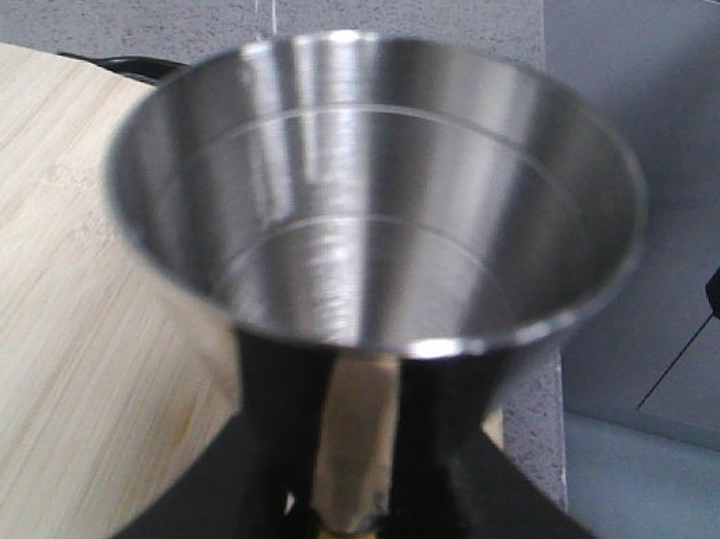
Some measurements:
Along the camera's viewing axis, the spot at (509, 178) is 3.5 inches out.
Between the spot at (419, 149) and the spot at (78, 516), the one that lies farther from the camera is the spot at (78, 516).
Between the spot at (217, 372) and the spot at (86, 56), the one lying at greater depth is the spot at (86, 56).
